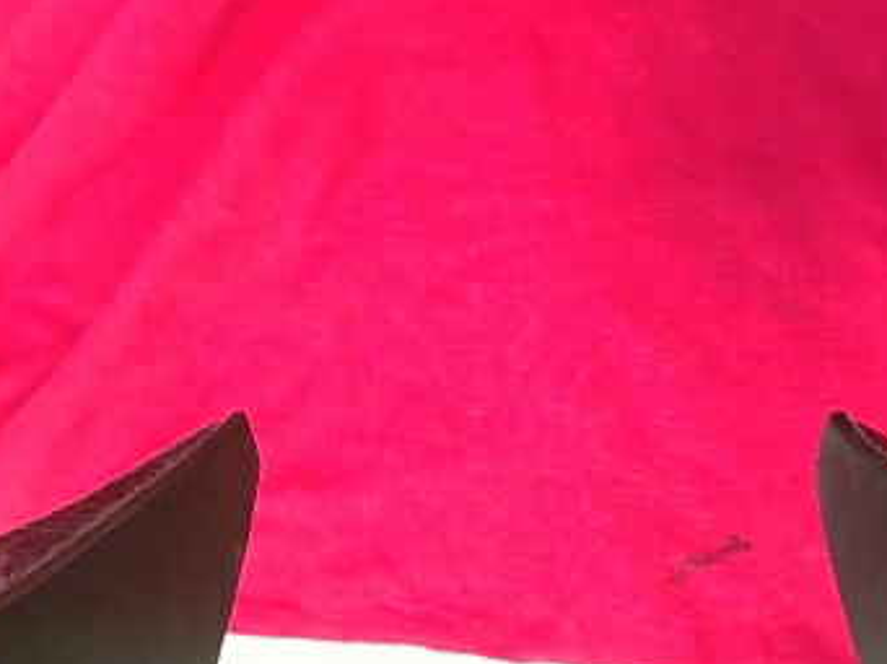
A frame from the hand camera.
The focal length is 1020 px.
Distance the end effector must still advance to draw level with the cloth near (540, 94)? 75 mm
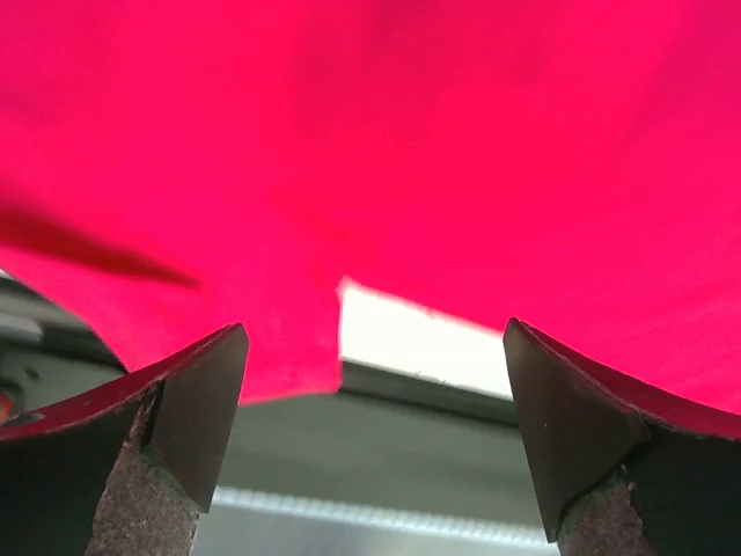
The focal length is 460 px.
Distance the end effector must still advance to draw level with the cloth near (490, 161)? 117 mm
